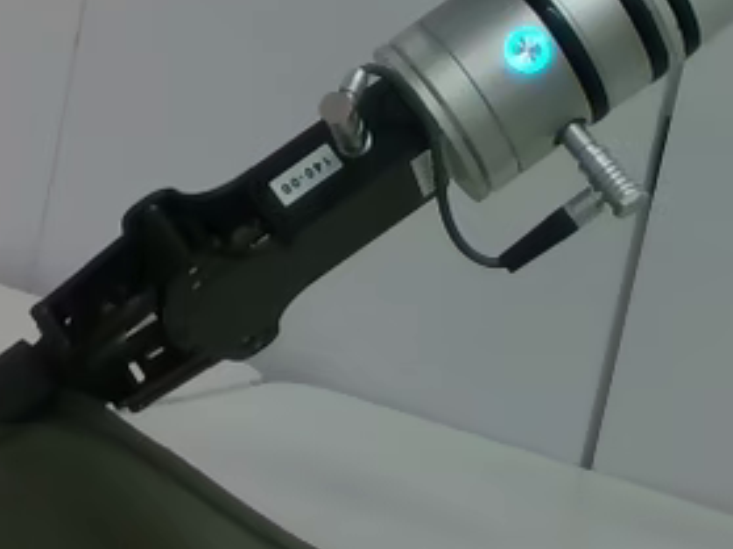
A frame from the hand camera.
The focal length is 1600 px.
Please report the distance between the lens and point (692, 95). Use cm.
About 84.2 cm.
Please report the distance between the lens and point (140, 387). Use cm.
About 50.0 cm.
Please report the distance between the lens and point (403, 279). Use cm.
About 91.8 cm.
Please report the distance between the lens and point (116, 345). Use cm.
About 48.7 cm.
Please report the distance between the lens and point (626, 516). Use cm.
About 79.1 cm.
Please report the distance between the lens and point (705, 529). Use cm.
About 79.6 cm.
